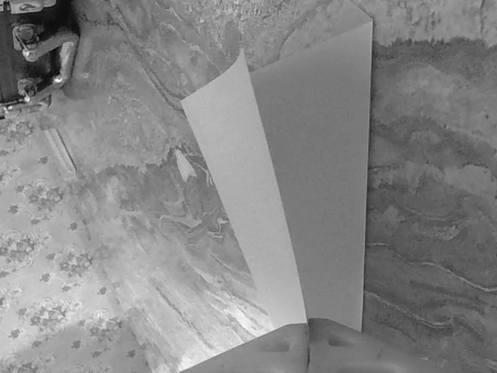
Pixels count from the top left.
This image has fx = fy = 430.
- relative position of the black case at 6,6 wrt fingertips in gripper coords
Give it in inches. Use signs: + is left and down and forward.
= (6.2, -2.3, 6.9)
